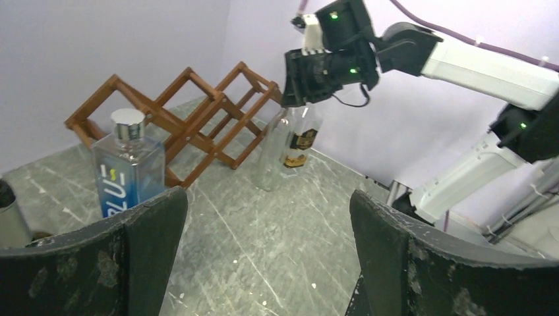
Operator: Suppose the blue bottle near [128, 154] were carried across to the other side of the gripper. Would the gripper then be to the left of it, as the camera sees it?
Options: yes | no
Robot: yes
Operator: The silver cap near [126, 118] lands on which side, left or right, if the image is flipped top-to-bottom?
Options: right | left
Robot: left
